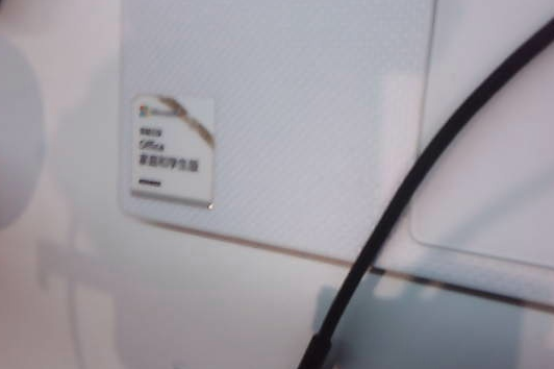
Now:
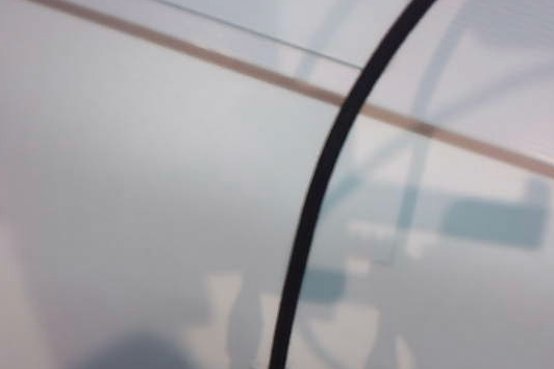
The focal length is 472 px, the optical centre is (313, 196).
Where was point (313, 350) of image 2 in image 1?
out of view
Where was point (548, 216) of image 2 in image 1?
out of view
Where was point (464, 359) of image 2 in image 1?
out of view
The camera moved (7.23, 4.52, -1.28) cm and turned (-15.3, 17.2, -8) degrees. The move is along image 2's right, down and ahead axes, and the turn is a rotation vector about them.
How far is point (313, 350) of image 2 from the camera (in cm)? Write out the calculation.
Match in image 1: out of view, so can't triangulate
Depth by eye ≈ 15.7 cm
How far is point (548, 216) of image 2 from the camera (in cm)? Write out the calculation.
Match in image 1: out of view, so can't triangulate
Depth by eye ≈ 12.8 cm
